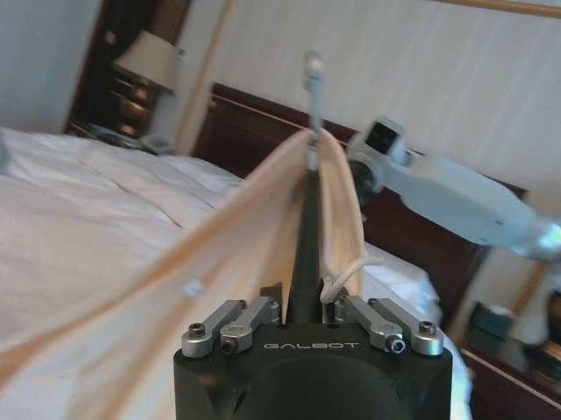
Pixel 273,17 — depth?
A. 2.2m
B. 1.3m
=> A
Pixel 60,86 from pixel 441,291, distance?
A. 7.1m
B. 14.1m
C. 28.2m
D. 3.6m
=> D
Distance of pixel 252,59 from the lens?
A. 3.9m
B. 2.3m
C. 6.5m
=> B
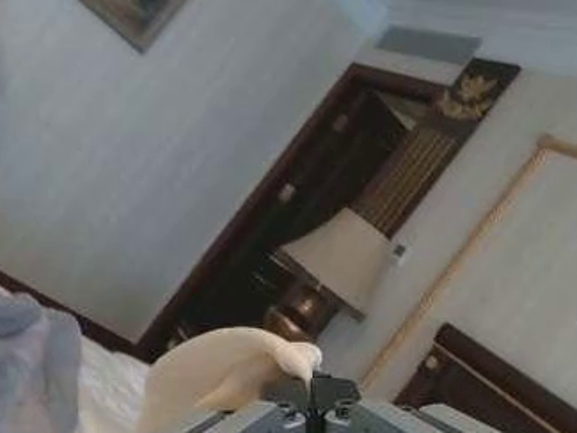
Pixel 441,382 — depth?
A. 4.1m
B. 7.2m
C. 12.7m
D. 2.3m
=> D
Pixel 441,382 from pixel 144,102, distance?
A. 3.4m
B. 5.6m
C. 9.3m
D. 2.0m
=> D
Distance of pixel 164,217 from the lens?
A. 1.7m
B. 2.5m
C. 5.6m
D. 3.7m
=> D
